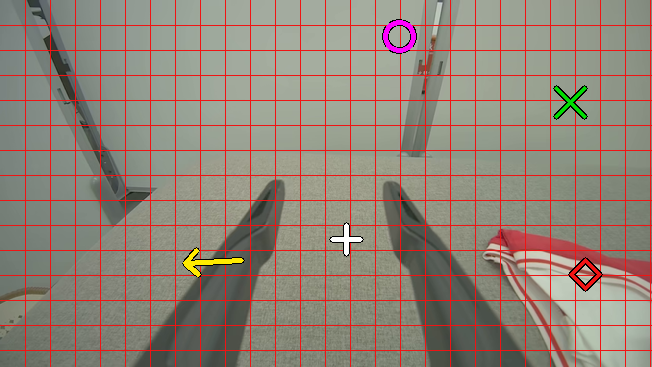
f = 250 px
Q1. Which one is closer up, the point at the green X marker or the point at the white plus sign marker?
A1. the point at the white plus sign marker

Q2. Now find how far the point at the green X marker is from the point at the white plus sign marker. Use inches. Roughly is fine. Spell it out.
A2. thirty-two inches

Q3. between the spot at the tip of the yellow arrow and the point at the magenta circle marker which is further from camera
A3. the point at the magenta circle marker

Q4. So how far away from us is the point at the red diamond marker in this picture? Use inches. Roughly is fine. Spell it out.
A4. eight inches

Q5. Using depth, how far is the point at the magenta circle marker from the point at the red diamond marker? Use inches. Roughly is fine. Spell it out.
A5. twenty-three inches

